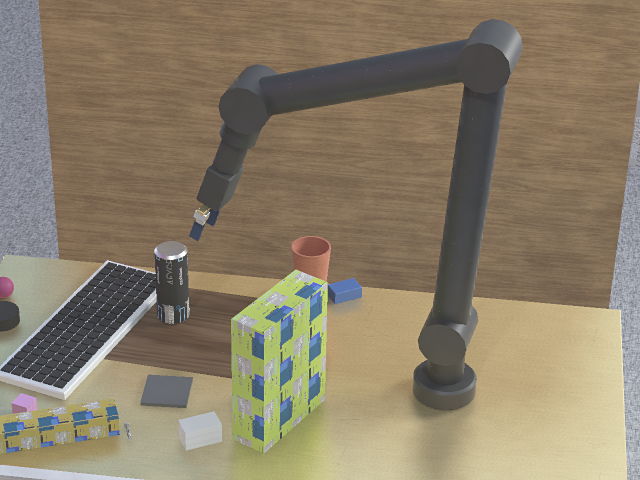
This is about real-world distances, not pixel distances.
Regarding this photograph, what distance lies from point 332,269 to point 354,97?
36.05 inches

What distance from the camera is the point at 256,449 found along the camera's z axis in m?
2.392

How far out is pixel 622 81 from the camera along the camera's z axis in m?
2.868

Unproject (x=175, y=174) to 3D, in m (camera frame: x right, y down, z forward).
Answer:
(-0.276, -0.125, 3.095)

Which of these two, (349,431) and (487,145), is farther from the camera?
(349,431)

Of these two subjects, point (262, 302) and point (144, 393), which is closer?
point (262, 302)

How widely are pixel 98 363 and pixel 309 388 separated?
0.357 m

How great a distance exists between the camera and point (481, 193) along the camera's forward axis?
2.295 meters

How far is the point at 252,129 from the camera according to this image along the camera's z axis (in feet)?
7.704

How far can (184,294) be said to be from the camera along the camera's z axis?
2.637 metres

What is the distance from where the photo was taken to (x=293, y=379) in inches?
94.09

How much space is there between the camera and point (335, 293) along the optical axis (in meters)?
2.710

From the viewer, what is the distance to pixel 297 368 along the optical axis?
2.389m

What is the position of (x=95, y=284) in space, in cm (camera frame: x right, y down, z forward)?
(-37.8, 7.5, 272.8)

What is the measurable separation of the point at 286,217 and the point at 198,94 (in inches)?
11.82

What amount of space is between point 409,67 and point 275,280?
2.172 ft

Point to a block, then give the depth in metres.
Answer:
[344,291], 2.716 metres
